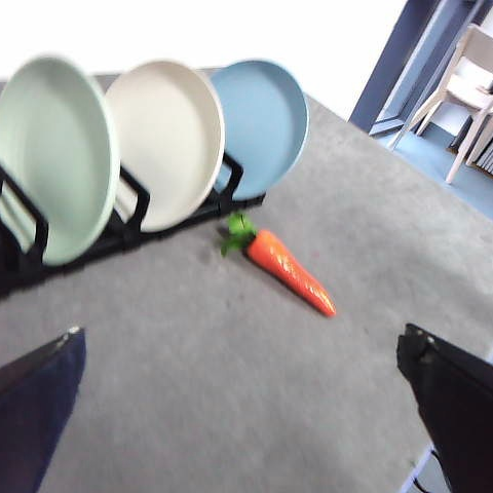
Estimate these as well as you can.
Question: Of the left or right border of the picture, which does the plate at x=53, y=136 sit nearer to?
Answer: Left.

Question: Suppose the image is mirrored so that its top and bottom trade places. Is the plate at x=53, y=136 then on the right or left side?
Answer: Left.

